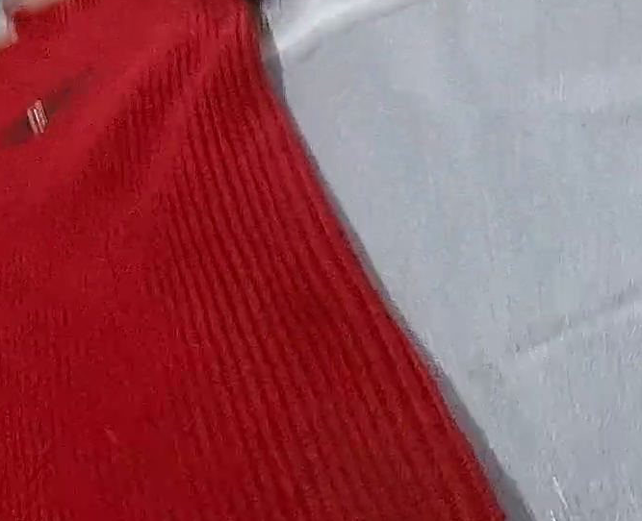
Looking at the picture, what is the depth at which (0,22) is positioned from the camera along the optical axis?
0.637 metres

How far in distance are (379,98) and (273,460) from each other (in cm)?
15.5

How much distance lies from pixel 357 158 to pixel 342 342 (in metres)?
0.084

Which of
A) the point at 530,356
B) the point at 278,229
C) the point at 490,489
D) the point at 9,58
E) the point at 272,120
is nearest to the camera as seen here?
the point at 490,489

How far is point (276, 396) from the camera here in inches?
8.59

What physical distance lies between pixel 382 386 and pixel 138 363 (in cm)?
9.9

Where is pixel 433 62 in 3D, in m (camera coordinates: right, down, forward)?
(0.043, -0.083, 0.288)

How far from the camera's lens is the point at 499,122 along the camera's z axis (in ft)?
0.826

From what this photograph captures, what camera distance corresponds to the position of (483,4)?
0.297 metres

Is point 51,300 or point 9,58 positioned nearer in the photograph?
point 51,300

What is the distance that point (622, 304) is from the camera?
18.9 cm

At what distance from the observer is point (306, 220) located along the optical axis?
260mm

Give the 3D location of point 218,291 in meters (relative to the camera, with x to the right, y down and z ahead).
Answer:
(-0.037, 0.010, 0.256)

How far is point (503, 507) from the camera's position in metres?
0.173

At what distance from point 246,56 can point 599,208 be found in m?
0.190

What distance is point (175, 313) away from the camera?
0.260m

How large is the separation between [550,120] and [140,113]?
0.202m

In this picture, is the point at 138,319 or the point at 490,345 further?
the point at 138,319

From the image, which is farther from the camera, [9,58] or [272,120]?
[9,58]

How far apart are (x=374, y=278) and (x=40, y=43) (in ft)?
1.277

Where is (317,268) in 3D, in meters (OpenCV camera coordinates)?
(-0.001, 0.003, 0.244)

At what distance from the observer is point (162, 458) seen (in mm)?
226

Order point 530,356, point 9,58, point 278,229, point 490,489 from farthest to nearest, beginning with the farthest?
point 9,58 → point 278,229 → point 530,356 → point 490,489
